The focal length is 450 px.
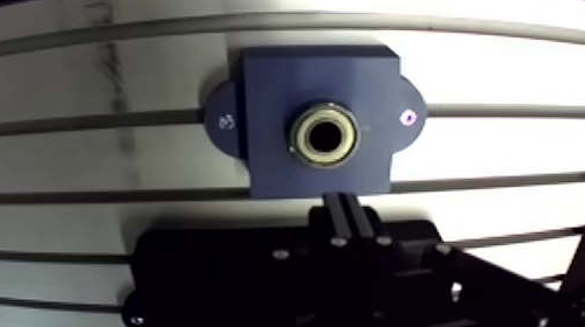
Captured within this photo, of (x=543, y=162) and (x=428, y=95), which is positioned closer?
(x=428, y=95)

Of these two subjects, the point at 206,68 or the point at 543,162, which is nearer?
the point at 206,68

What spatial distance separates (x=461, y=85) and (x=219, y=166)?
146 mm

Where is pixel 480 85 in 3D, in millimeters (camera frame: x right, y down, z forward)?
(109, -45, 240)

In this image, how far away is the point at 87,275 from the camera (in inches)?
11.28

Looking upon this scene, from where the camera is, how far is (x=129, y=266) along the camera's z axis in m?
0.284

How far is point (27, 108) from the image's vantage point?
224 millimetres

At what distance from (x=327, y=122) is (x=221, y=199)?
8.8 cm

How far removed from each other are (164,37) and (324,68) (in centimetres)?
8.3

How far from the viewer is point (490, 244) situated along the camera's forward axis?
0.986 feet

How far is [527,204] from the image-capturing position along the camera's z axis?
28.5 centimetres

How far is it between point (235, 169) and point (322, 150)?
61 mm

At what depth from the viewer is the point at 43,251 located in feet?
0.912

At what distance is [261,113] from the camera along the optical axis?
21.4cm

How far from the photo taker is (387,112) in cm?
21.8

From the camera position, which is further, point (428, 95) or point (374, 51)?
point (428, 95)

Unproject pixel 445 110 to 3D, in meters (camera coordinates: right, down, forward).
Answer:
(0.090, -0.031, 0.252)

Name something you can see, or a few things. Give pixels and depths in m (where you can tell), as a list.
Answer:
- metal bearing ring (325, 134)
- blue housing block (270, 84): 0.207 m
